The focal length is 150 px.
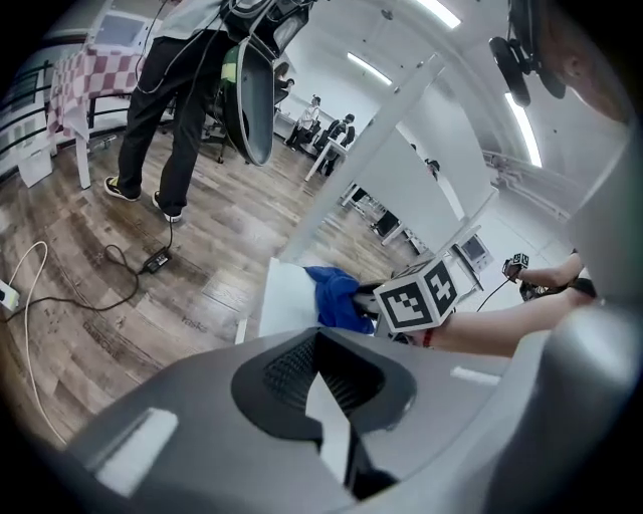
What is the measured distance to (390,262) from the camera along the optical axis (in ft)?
6.77

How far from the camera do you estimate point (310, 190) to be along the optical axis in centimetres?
210.6

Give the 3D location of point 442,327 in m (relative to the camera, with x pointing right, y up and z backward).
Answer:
(0.162, -0.094, -0.150)

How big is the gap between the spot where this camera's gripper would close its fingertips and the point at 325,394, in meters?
0.16

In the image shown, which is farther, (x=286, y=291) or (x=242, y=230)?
(x=242, y=230)

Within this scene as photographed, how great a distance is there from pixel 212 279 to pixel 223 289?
0.220 feet

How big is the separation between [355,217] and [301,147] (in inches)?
131.33

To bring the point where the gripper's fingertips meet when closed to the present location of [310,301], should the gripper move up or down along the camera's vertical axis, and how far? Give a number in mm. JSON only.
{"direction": "down", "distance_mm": 32}

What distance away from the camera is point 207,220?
2.470ft

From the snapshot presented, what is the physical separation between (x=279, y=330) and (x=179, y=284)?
0.56m

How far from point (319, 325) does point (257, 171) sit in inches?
72.22

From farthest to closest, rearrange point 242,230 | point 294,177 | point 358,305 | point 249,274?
point 294,177 > point 242,230 > point 249,274 > point 358,305

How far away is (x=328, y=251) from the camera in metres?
1.28

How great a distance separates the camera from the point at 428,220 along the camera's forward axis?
0.26 metres

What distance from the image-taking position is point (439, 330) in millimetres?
153

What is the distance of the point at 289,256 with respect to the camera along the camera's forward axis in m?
0.28

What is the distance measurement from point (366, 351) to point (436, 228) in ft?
1.10

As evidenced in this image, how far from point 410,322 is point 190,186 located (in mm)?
1311

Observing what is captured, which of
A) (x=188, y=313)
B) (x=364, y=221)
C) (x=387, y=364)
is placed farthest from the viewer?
(x=364, y=221)

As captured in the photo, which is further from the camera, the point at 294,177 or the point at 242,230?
the point at 294,177

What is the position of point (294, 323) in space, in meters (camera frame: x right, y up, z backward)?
(-0.033, -0.107, -0.221)

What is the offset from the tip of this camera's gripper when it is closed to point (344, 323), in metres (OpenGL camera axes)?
(0.041, -0.068, -0.140)

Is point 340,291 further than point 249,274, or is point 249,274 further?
point 249,274

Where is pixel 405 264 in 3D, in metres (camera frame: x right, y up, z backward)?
(1.614, -0.181, -2.514)

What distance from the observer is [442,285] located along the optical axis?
14.4cm

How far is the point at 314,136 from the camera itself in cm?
401.3

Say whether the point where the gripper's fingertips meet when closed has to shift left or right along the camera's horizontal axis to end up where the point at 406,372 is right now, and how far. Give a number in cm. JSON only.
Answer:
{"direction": "right", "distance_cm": 3.0}
